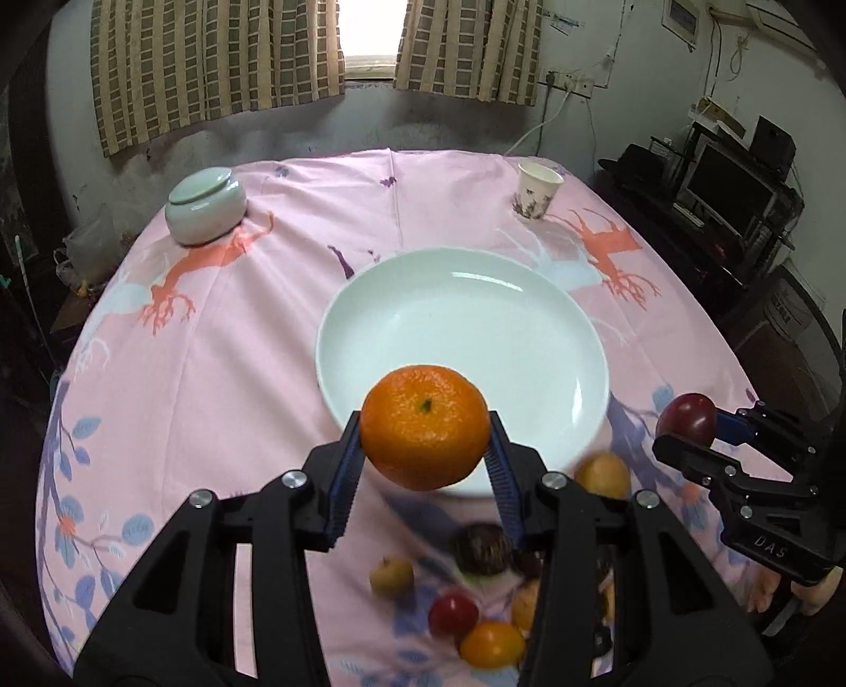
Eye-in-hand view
If the left arm grips the big orange seen at <424, 418> across its width and the right arm grips the white bowl seen at <207, 203> the same way, which arm's gripper is open narrower, left arm or right arm?
left arm

Would the white bowl seen at <207, 203> sit on the right once the photo is rotated through 180 degrees?
yes

